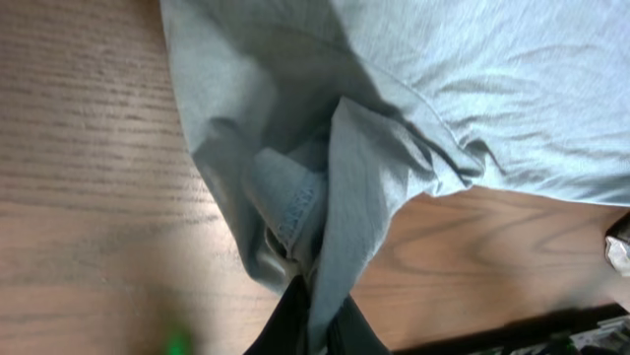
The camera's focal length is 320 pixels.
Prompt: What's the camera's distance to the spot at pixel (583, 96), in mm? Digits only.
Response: 219

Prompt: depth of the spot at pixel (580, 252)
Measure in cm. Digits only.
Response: 37.0

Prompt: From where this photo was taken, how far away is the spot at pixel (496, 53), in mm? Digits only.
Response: 175

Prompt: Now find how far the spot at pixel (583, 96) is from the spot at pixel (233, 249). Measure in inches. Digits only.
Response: 10.1

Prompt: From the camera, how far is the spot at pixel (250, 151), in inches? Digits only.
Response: 6.3

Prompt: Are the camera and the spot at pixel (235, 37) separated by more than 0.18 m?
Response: No

